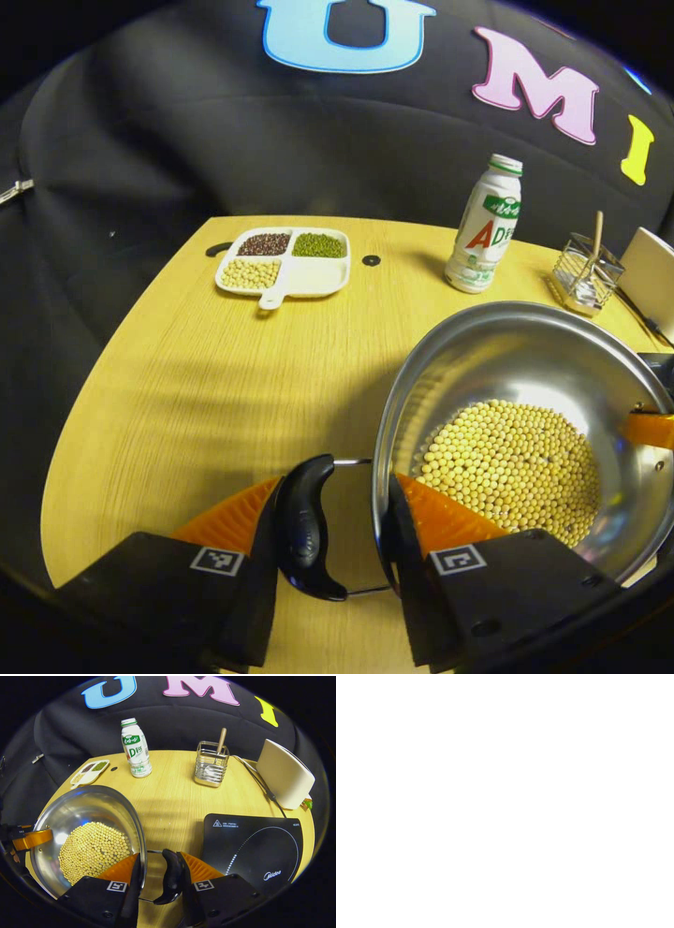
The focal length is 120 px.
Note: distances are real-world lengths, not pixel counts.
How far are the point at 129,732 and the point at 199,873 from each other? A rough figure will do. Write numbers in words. Thirteen inches.
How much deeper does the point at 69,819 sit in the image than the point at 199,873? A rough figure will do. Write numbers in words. Four inches.
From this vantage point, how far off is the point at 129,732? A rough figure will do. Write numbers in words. Nine inches.
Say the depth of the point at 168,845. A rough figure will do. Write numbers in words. Eight inches.
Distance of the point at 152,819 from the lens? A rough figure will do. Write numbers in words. Nine inches.
